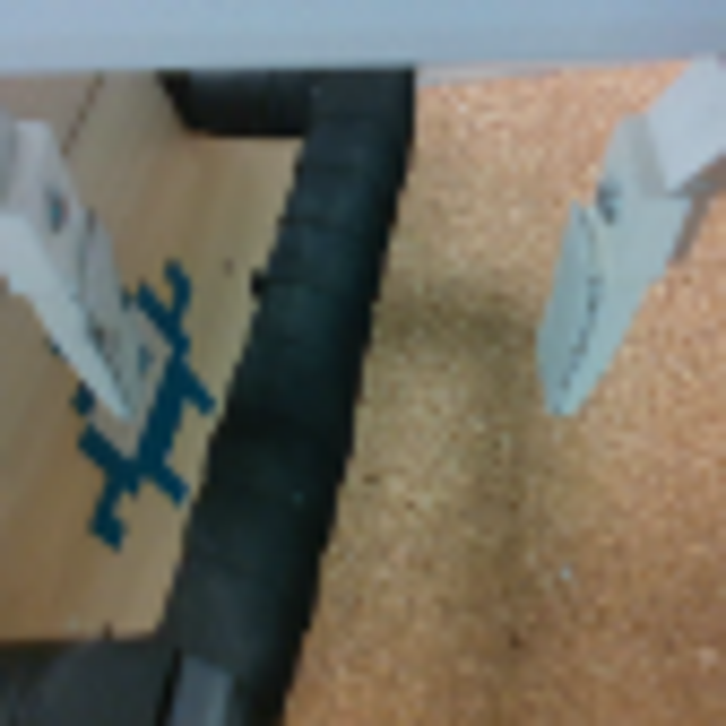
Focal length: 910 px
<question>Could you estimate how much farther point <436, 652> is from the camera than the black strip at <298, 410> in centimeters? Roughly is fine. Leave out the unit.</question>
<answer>11</answer>
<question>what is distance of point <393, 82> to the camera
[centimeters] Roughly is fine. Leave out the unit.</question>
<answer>26</answer>
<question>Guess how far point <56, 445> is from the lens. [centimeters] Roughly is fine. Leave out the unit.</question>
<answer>24</answer>
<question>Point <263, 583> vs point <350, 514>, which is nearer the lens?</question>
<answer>point <263, 583></answer>
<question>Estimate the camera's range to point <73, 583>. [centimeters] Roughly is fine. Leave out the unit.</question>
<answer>25</answer>
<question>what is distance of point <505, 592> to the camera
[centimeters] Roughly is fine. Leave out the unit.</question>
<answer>32</answer>
